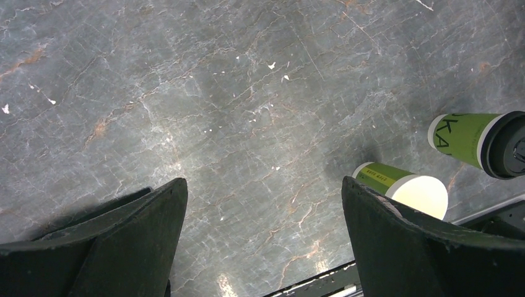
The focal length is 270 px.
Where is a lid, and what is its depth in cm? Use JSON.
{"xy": [507, 143], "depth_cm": 31.9}
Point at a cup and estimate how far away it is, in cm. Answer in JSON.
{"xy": [416, 190], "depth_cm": 32.0}
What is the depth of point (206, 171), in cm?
37.2
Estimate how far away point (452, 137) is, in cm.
38.7
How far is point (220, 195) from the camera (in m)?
0.384
